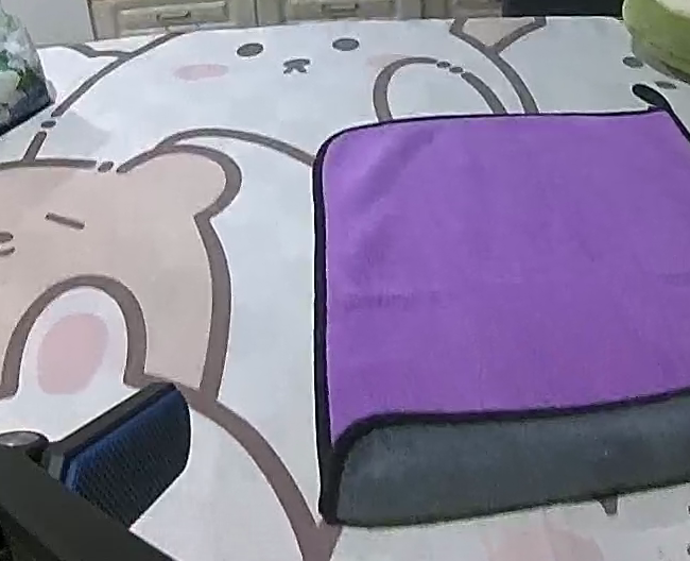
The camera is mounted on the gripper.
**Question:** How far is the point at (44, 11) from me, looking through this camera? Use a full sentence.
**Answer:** In camera coordinates, the point at (44, 11) has a depth of 215.9 cm.

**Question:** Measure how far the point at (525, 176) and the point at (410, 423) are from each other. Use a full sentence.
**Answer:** The actual distance between the point at (525, 176) and the point at (410, 423) is close to 22.7 cm.

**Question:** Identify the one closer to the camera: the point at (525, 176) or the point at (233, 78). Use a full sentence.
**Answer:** Between the point at (233, 78) and the point at (525, 176), the nearer to the camera turns out to be the point at (525, 176).

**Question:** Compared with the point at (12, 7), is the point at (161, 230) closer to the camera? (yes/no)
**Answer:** yes

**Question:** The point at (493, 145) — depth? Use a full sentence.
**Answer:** From the lens, the point at (493, 145) is about 56.0 cm away.

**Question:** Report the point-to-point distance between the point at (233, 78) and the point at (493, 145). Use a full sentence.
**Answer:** A straight line from the point at (233, 78) to the point at (493, 145) would be 23.9 cm long.

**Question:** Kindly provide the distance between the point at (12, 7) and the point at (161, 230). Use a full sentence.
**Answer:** A straight line from the point at (12, 7) to the point at (161, 230) would be 200.9 cm long.

